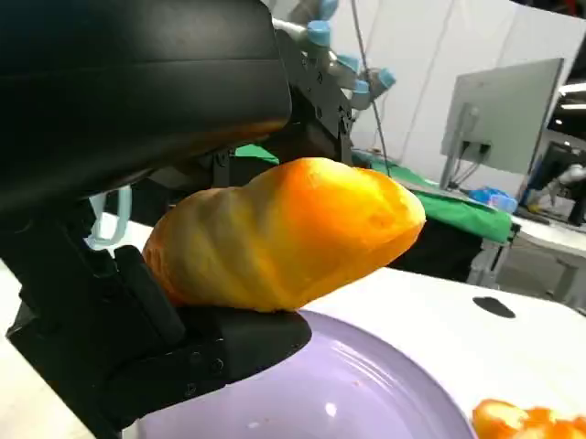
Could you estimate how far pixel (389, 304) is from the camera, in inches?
Roughly 17.1 inches
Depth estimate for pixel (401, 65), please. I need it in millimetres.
Roughly 1911 millimetres
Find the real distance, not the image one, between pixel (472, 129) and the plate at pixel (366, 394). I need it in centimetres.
Roughly 132.7 centimetres
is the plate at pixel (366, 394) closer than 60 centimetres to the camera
Yep
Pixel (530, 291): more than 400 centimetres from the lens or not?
Nope
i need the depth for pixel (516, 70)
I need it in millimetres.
Roughly 1152 millimetres
